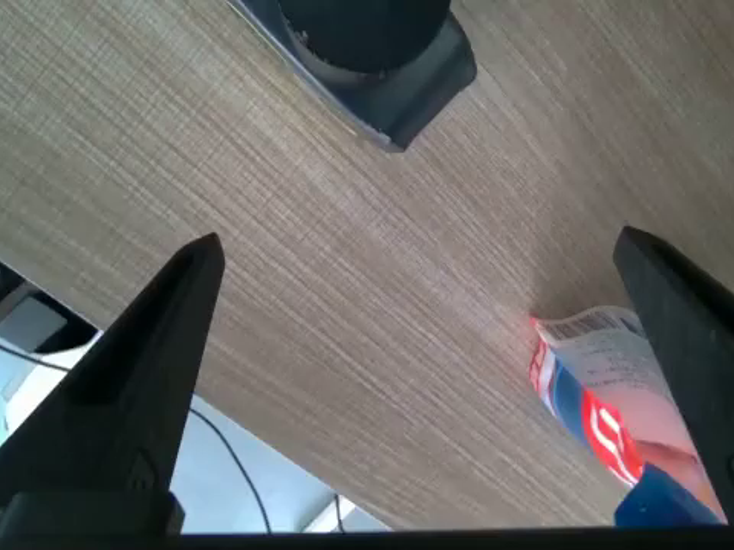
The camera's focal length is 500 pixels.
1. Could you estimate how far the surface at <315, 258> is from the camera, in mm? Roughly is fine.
232 mm
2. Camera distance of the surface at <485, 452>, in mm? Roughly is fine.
271 mm
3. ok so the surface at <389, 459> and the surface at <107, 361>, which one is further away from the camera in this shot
the surface at <389, 459>
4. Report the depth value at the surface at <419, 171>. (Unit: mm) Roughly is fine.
225 mm
